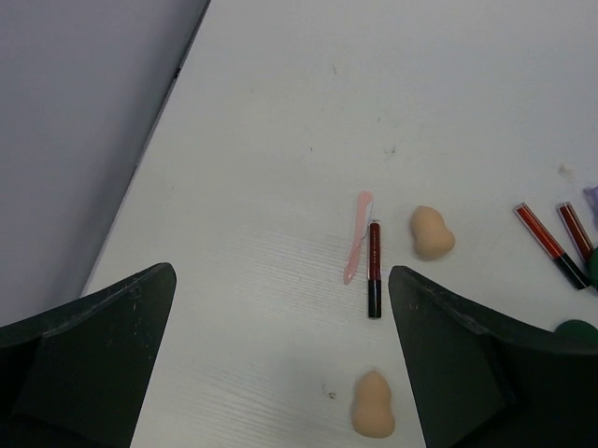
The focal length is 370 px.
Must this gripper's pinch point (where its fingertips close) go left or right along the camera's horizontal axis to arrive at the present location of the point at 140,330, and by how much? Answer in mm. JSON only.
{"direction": "left", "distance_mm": 44}

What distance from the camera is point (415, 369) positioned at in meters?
0.120

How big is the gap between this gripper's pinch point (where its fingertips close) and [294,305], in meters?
0.239

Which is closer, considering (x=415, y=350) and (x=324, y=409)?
(x=415, y=350)

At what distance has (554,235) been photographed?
38.5cm

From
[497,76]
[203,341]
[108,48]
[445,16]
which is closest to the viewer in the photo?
[203,341]

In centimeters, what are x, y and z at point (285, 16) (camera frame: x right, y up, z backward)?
(-1.3, 28.7, -48.6)

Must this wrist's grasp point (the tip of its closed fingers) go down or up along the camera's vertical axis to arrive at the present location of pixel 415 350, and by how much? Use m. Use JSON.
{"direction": "down", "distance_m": 0.023}

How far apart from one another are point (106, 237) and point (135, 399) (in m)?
0.362

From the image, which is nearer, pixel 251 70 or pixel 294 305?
pixel 294 305

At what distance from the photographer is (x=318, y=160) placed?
42.4cm

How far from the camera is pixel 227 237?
1.328 ft

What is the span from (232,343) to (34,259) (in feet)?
0.754

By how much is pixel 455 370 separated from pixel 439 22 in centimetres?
50.7

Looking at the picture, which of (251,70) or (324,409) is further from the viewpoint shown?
(251,70)

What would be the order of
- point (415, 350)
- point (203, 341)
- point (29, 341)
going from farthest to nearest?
point (203, 341) > point (415, 350) > point (29, 341)

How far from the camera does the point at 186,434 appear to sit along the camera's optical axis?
35.3 centimetres

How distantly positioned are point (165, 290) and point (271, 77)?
38.7cm

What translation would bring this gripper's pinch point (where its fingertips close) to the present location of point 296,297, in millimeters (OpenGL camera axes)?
(7, -53, -233)

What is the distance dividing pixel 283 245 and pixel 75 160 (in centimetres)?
25.0

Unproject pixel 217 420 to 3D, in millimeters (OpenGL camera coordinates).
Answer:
(-76, -187, -355)

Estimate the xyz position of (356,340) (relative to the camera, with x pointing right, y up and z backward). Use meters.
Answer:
(0.062, -0.111, -0.367)

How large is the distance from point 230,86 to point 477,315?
440mm

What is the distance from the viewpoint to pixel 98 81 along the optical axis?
0.405m

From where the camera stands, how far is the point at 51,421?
2.98 inches

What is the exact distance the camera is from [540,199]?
39.7 centimetres

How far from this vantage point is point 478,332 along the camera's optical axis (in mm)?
79
